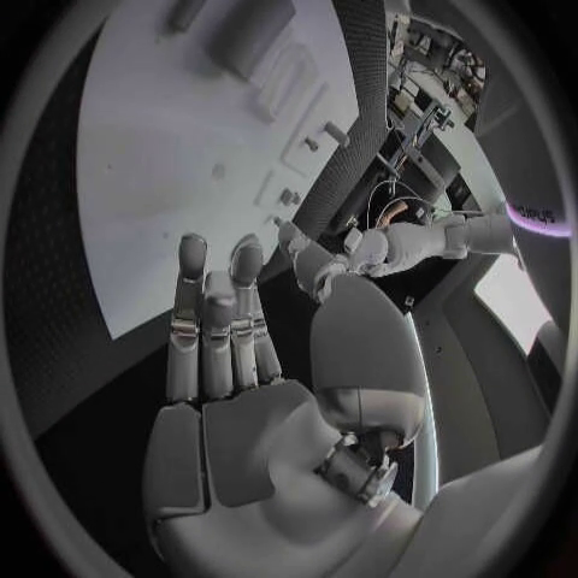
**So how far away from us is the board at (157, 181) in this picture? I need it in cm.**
9.5cm

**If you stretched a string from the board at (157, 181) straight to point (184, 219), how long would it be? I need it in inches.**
2.1in

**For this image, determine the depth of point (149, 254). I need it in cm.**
13.2cm

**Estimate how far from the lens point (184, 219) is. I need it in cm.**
14.6cm

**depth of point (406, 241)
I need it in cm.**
35.4cm

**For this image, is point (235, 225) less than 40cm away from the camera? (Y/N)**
Y

